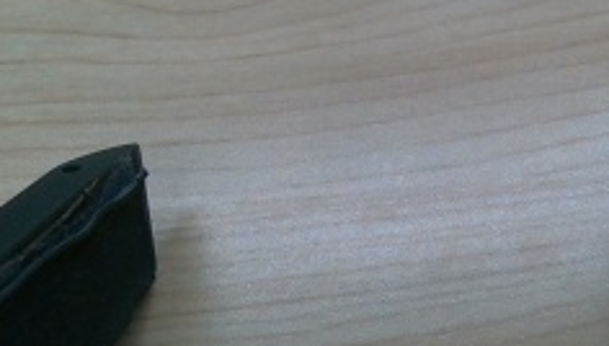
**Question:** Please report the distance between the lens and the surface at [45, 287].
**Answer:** 6.7 cm

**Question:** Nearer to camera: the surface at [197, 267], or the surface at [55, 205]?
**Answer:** The surface at [55, 205]

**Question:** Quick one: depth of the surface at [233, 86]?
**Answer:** 11.7 cm

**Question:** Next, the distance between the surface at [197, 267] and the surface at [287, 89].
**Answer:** 3.9 cm

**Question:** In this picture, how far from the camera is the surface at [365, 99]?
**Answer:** 11.2 cm

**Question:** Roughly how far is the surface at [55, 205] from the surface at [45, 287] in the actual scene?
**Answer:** 1.0 cm

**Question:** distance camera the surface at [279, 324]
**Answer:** 9.7 cm

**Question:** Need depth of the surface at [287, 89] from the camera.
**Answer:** 11.5 cm

